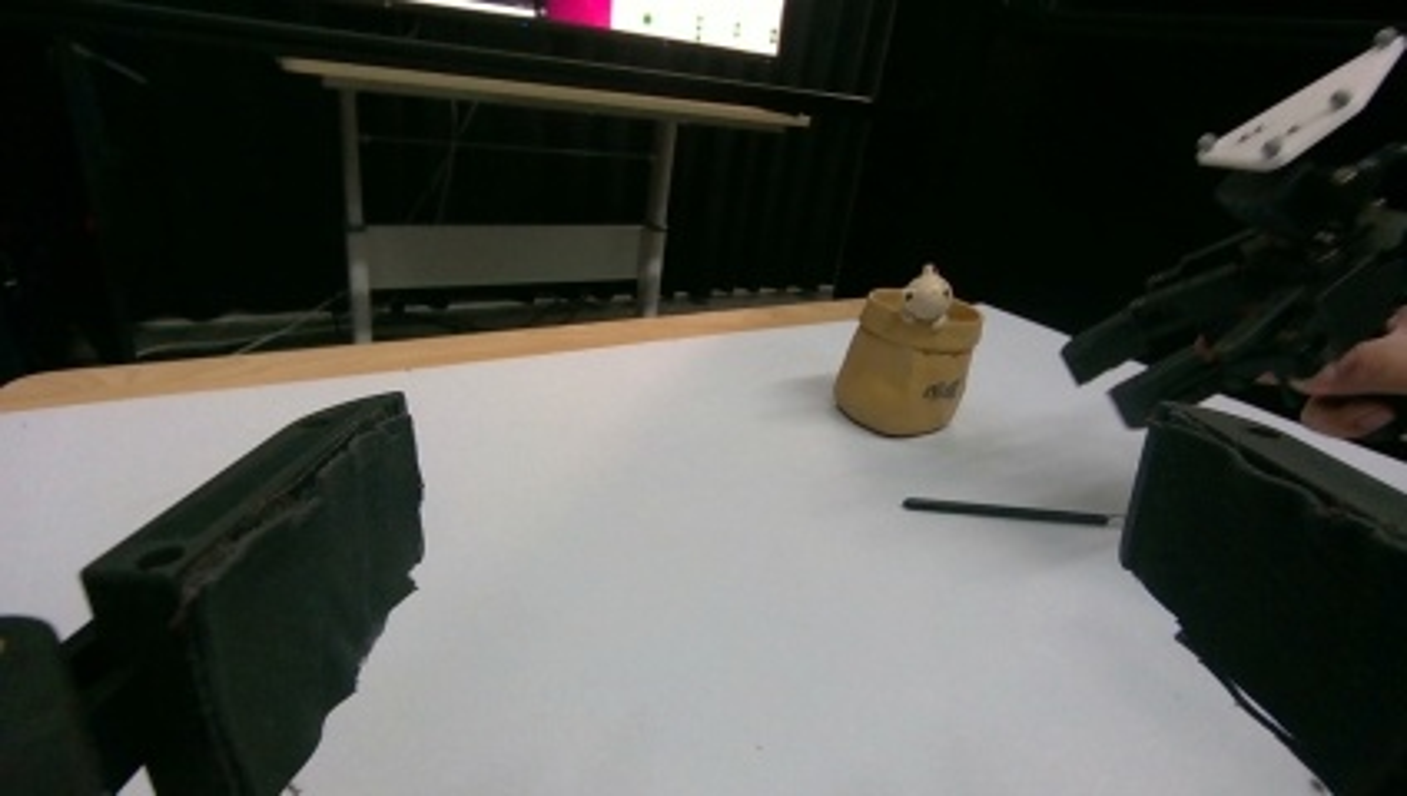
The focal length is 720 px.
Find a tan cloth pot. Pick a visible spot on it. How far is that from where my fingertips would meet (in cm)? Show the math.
Where the fingertips would meet: at (764, 446), depth ≈ 11.4 cm
Tan cloth pot: at (900, 383), depth ≈ 43.7 cm
Forward = object depth - fingertip depth = 43.7 - 11.4 = 32.3 cm
Right of the fingertips ≈ 11.0 cm
Down from the fingertips ≈ -1.7 cm
Total distance = √(forward² + right² + down²) = √(32.3² + 11.0² + (-1.7)²) = 34.2 cm
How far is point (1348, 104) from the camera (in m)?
0.285
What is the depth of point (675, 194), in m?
2.487
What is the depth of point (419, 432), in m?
0.379
